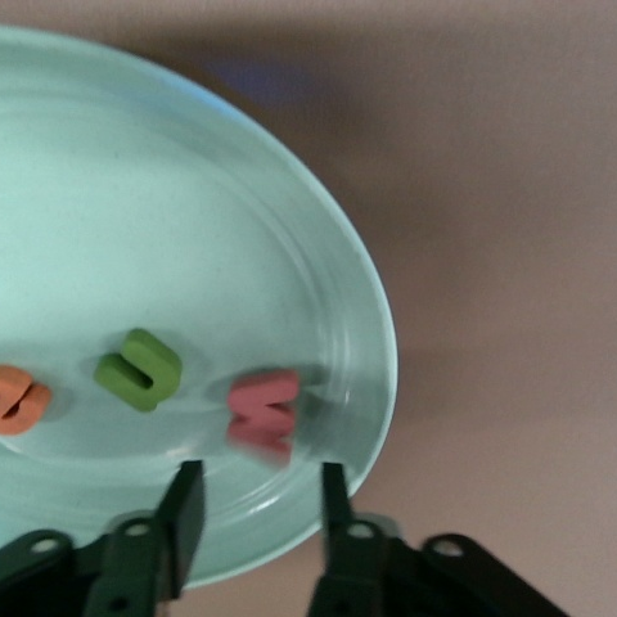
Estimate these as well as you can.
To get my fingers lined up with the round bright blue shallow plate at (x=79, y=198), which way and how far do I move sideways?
52 mm left
